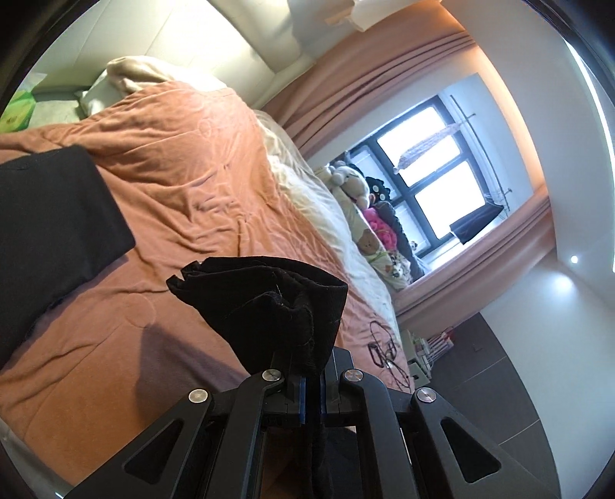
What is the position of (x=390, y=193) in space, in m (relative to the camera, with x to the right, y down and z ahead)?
(0.861, -0.760, 2.310)

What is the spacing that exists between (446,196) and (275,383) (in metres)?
2.750

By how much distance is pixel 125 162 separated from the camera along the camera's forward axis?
0.327 m

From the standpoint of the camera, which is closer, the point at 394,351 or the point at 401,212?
the point at 394,351

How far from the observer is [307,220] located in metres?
0.990

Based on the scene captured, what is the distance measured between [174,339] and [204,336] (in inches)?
2.28

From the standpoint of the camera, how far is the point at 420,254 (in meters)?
2.527

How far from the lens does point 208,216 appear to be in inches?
20.10

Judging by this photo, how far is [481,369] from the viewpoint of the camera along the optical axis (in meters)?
1.358

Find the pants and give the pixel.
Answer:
[269,292]

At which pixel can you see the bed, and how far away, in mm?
(185,161), 426 mm

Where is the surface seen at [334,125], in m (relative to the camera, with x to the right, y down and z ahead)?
(0.165, -0.900, 1.328)

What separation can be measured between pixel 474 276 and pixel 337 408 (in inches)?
78.85

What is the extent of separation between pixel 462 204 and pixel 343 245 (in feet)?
6.494

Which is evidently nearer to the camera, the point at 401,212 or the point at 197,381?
the point at 197,381

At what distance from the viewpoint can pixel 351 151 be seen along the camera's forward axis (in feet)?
7.230

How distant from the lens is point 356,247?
155.1 cm

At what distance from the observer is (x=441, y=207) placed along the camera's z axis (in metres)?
2.278

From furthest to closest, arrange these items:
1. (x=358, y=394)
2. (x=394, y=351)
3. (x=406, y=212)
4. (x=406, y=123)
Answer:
(x=406, y=212), (x=406, y=123), (x=394, y=351), (x=358, y=394)
